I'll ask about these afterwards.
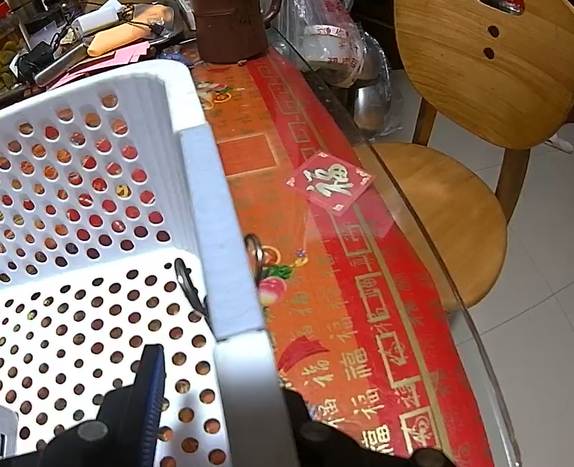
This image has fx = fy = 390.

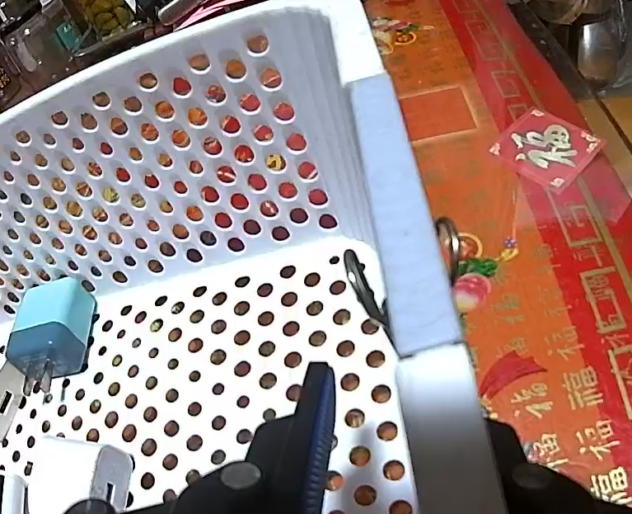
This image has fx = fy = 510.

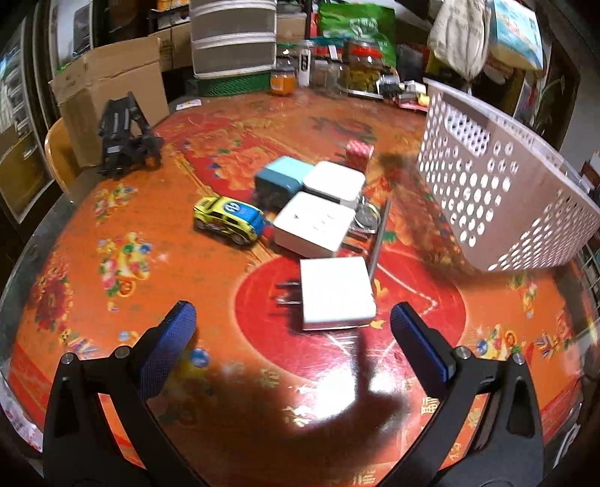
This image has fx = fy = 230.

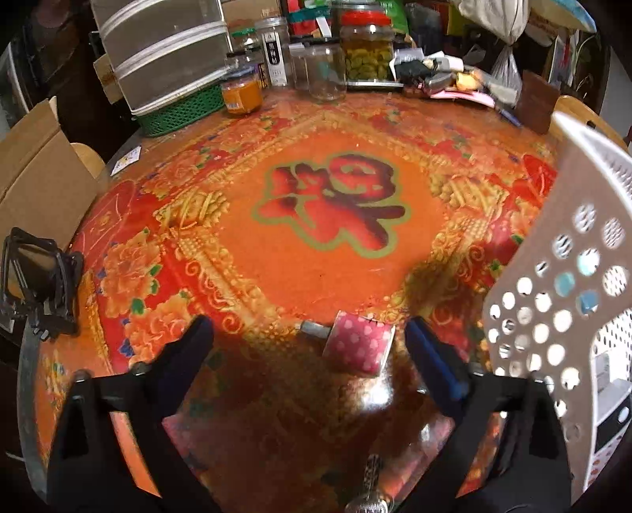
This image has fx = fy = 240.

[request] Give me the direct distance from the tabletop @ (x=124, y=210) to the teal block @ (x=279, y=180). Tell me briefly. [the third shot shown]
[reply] I get 18.3 cm.
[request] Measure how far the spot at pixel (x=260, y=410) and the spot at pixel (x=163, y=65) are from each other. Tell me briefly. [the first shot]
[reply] approx 14.4 cm
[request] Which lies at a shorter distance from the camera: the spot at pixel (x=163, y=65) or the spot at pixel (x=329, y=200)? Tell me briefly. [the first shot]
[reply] Pretty sure it's the spot at pixel (x=163, y=65).
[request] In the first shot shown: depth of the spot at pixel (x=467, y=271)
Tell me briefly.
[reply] Somewhere near 67.0 cm.
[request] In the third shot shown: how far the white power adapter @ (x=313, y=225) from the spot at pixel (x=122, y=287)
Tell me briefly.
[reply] That's roughly 16.4 cm.
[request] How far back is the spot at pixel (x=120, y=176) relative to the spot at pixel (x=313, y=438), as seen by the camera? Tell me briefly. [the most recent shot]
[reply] Something like 19.8 cm.
